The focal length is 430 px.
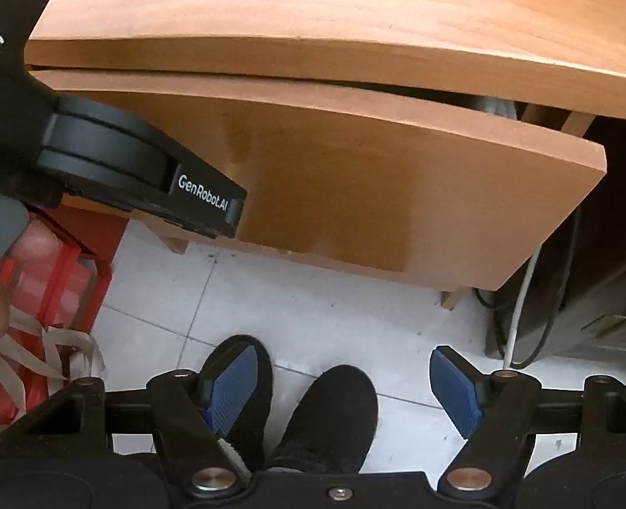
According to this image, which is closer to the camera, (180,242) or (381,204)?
(381,204)

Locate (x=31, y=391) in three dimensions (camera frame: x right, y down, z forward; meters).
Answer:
(-0.354, 0.170, 0.444)

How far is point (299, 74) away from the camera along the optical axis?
0.520 ft

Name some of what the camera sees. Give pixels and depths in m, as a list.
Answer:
- drawer [387,178]: 0.193 m

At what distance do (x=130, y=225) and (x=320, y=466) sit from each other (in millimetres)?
457

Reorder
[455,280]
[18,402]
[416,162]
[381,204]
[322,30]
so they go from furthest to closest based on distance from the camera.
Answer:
[18,402] → [455,280] → [381,204] → [416,162] → [322,30]

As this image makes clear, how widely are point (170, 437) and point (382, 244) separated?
0.692 ft

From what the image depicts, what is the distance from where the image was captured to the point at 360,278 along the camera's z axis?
22.83 inches

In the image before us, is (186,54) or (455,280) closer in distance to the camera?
(186,54)

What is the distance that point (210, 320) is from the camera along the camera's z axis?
1.903ft

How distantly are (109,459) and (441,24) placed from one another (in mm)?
157

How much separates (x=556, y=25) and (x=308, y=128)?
109 millimetres

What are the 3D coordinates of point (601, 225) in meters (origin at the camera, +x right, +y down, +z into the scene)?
(0.205, -0.020, 0.264)

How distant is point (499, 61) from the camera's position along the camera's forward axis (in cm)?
13.5

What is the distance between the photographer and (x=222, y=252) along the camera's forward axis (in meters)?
0.612

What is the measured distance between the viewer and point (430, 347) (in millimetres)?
540

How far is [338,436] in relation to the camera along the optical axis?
0.446 meters

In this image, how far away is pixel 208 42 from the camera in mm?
150
